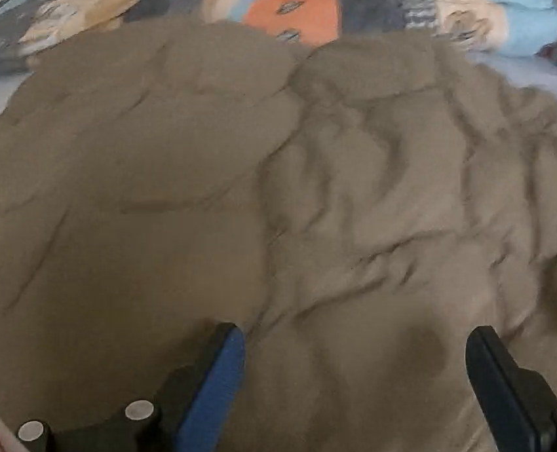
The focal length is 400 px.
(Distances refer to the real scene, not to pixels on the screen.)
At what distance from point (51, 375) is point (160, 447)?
0.08 metres

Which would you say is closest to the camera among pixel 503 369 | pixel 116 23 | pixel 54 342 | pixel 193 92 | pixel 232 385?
pixel 503 369

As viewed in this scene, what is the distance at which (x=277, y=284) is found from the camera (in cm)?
14.3

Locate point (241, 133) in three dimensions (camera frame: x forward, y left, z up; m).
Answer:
(0.191, 0.019, 0.044)

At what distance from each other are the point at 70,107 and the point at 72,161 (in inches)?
2.25

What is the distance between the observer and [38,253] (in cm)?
15.3

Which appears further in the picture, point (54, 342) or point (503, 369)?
point (54, 342)

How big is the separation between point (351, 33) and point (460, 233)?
0.56m

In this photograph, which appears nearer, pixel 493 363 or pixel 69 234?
pixel 493 363

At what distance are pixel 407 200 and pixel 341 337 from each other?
6.6 centimetres

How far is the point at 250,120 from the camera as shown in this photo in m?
0.20

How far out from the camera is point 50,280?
0.469 feet

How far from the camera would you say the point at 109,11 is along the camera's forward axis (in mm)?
677

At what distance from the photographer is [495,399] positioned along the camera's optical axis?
7.6 centimetres

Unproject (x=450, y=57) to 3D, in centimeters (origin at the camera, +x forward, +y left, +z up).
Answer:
(22.8, -10.8, 11.1)

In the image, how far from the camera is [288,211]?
0.16 metres

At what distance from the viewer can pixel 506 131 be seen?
205 mm

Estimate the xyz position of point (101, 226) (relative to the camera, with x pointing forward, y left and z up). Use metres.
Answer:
(0.157, 0.074, -0.001)

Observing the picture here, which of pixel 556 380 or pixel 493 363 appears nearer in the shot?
pixel 493 363

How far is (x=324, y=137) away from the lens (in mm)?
190

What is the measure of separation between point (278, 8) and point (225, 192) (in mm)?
588

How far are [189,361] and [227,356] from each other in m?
0.03

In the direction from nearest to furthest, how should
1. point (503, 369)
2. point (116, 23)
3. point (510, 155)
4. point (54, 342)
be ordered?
point (503, 369)
point (54, 342)
point (510, 155)
point (116, 23)
